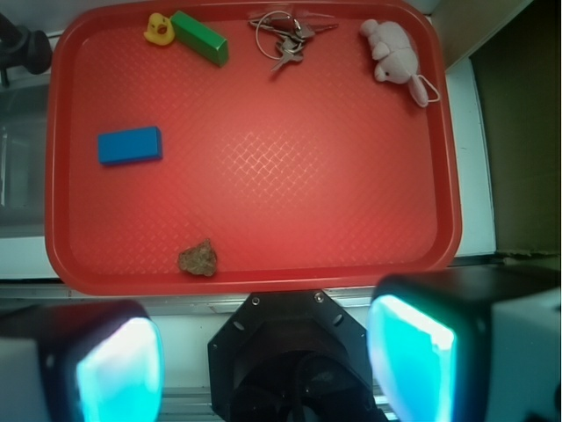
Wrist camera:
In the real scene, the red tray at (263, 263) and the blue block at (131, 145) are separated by 18 cm, point to point.
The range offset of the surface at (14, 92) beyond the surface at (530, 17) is 8 cm.
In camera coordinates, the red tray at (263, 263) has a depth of 29 cm.
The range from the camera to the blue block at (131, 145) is 29 cm.
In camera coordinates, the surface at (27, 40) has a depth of 28 cm.
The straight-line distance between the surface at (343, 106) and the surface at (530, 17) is 19 cm.
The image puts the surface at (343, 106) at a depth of 30 cm.
